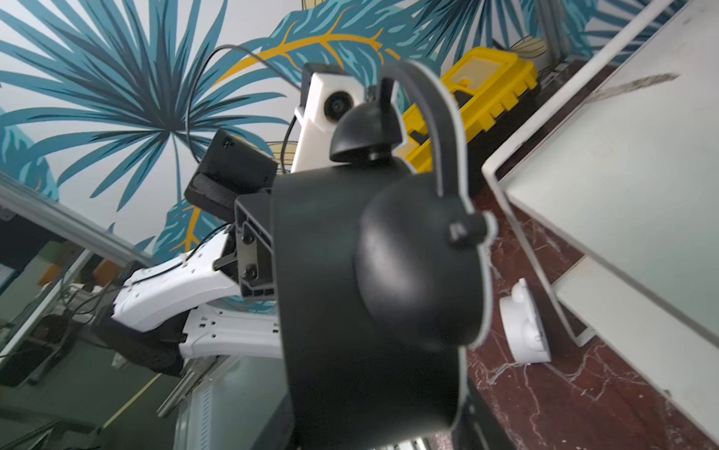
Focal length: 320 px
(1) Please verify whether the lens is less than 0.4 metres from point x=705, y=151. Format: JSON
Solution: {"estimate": true}
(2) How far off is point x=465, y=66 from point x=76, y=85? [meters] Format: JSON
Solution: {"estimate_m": 0.687}
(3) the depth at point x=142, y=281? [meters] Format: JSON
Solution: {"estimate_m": 0.438}
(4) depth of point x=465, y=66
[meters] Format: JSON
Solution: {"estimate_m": 0.637}
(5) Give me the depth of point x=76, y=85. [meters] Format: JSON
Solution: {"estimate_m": 0.530}
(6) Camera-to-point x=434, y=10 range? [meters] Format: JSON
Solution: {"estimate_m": 0.631}
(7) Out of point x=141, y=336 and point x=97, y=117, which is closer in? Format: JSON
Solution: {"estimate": "point x=141, y=336"}
